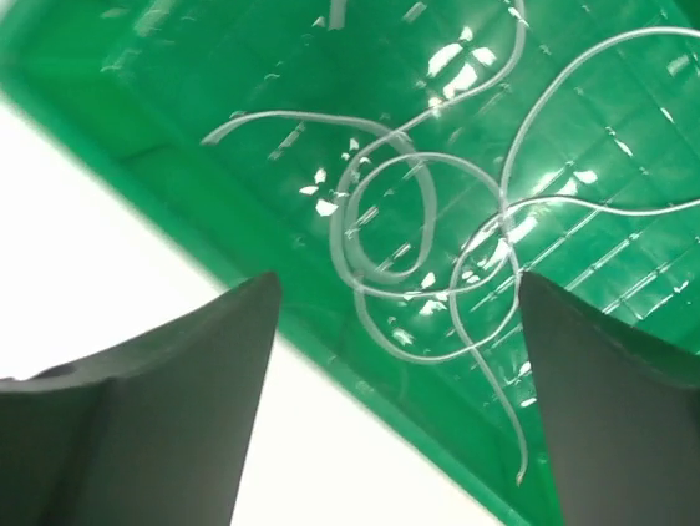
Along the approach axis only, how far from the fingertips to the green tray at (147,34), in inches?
About 5.5in along the axis.
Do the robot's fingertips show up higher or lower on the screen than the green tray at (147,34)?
The robot's fingertips are lower in the picture.
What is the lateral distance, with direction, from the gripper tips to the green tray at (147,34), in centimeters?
Looks like 12.0cm left.
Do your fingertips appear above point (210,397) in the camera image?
Yes.
